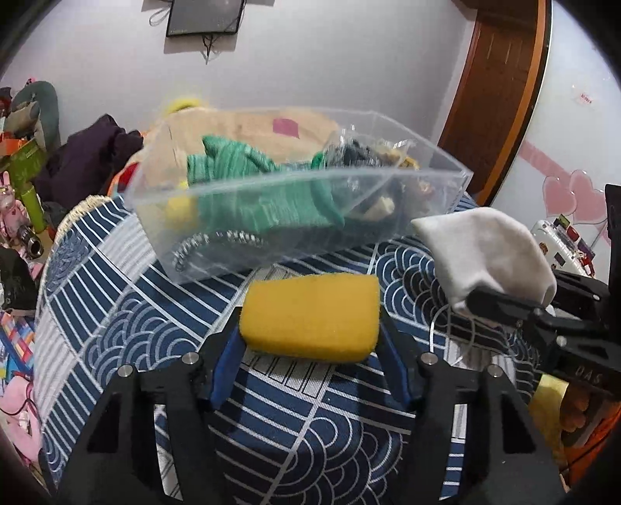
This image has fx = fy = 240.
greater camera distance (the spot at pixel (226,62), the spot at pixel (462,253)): the spot at pixel (226,62)
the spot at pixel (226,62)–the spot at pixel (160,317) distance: 1442 mm
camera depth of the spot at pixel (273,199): 122 mm
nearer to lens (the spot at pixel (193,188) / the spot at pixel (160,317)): the spot at pixel (193,188)
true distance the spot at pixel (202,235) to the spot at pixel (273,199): 44 mm
